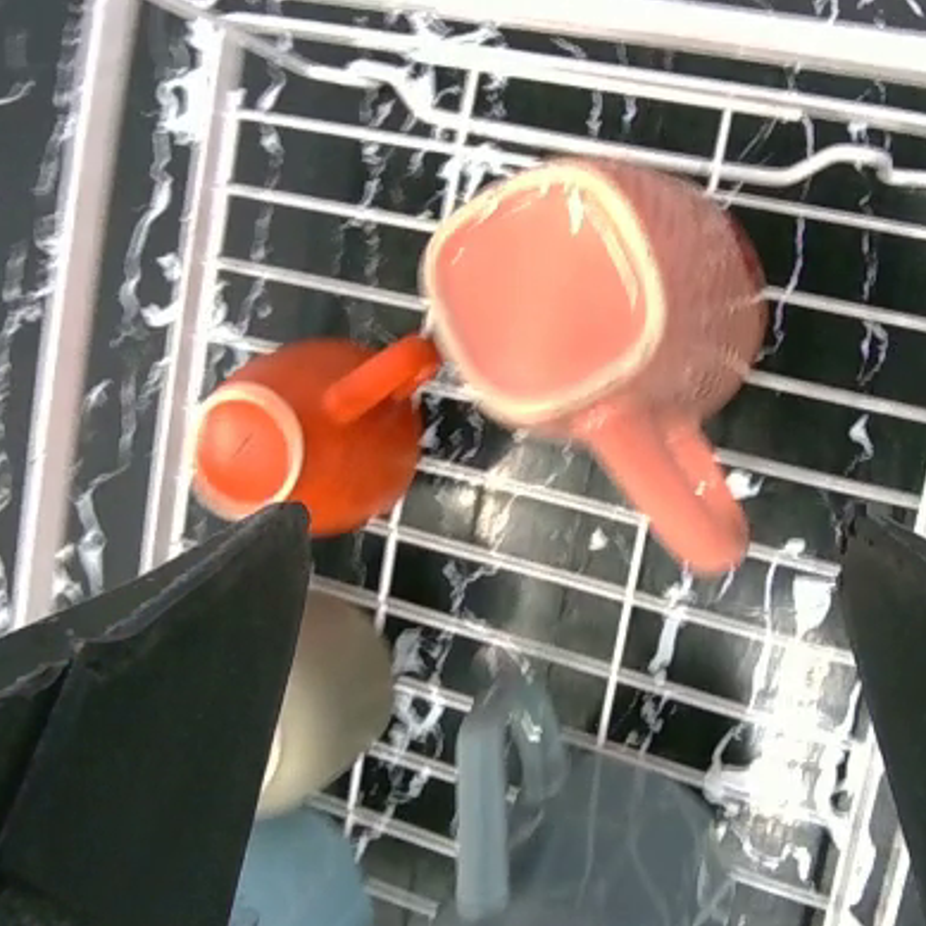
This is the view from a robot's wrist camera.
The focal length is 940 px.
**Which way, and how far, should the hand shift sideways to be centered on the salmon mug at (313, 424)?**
left: 2.9 inches

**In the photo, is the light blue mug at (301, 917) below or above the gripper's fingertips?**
below

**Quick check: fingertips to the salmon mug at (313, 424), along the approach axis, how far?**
3.4 inches

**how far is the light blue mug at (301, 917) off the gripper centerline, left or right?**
left: 3.3 inches

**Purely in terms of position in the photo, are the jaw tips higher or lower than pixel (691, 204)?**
lower

